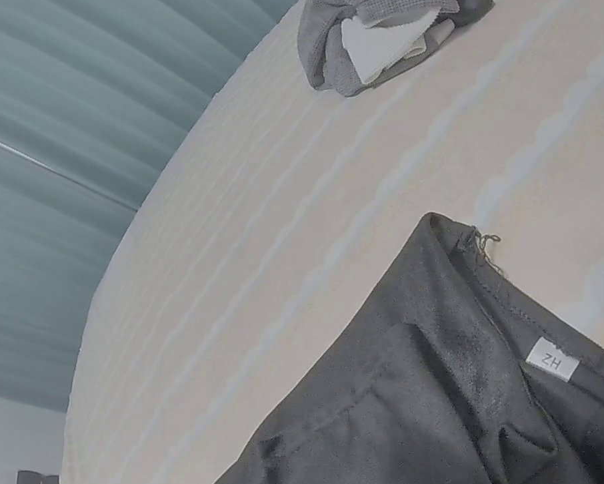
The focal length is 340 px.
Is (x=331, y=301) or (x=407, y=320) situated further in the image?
(x=331, y=301)

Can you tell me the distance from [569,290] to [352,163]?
202 millimetres

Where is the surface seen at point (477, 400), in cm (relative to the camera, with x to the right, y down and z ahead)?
(7.2, 6.3, 12.0)

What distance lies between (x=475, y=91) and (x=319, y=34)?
0.225m

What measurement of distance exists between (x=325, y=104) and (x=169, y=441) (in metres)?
0.406

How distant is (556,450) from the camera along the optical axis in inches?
3.33

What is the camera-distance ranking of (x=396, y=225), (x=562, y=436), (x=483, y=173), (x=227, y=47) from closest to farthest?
(x=562, y=436)
(x=483, y=173)
(x=396, y=225)
(x=227, y=47)

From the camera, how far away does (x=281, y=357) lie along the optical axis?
0.238 metres

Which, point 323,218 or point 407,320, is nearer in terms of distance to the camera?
point 407,320

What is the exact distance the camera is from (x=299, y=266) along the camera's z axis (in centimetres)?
27.4

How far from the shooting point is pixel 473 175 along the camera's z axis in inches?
7.56

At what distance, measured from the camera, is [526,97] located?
0.192 m

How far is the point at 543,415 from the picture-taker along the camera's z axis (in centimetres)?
9.6

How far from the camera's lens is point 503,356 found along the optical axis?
0.121 metres

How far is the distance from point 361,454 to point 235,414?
13.5cm

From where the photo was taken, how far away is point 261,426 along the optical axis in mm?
210

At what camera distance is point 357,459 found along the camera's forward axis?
14.7cm

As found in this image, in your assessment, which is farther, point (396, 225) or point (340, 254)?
point (340, 254)

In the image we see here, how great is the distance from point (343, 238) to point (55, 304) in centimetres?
210.0

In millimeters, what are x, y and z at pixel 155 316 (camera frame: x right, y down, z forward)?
(-232, 106, 521)

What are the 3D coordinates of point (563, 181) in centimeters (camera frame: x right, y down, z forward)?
(12.7, -3.8, 14.8)

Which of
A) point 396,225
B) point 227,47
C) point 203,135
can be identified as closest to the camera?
point 396,225
